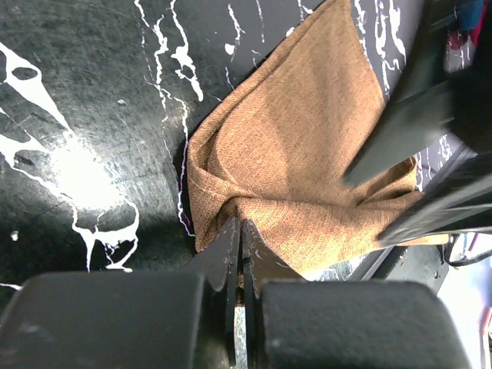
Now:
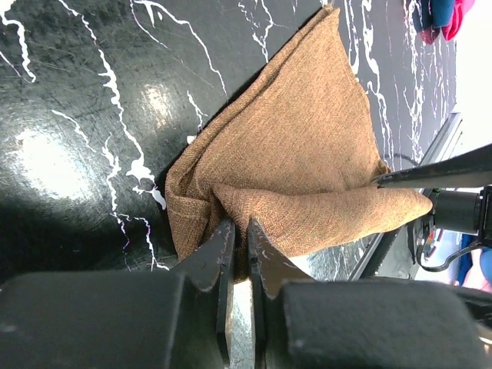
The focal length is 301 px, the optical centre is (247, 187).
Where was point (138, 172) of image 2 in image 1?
[183, 59]
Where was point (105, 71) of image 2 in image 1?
out of view
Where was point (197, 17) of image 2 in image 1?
out of view
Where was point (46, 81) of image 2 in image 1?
out of view
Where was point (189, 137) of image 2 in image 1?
[228, 46]
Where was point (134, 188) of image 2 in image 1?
[179, 72]
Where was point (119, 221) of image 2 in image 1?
[163, 96]
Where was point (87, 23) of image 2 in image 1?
out of view
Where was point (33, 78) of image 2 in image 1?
out of view
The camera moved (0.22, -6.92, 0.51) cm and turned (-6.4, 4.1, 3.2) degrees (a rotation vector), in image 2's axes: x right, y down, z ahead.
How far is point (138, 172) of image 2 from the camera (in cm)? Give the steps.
Match in image 1: (183, 59)
Lens distortion: small
Without the rotation = (183, 59) rotated by (6.4, -4.1, -3.2) degrees = (147, 19)
Parallax in y = 19 - 172 = -153 px
Pixels from centre = 19 - 187 = -168 px
Depth = (focal length · move down - pixels from centre · move ahead) / parallax = (301 · (-6.92) - (-168) · 0.51) / (-153) = (-2082.92 - (-85.68)) / (-153) = -1997.24 / (-153) = 13.1 cm
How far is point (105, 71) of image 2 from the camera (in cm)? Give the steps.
Match in image 1: out of view, so can't triangulate
Estimated depth ≈ 11.6 cm
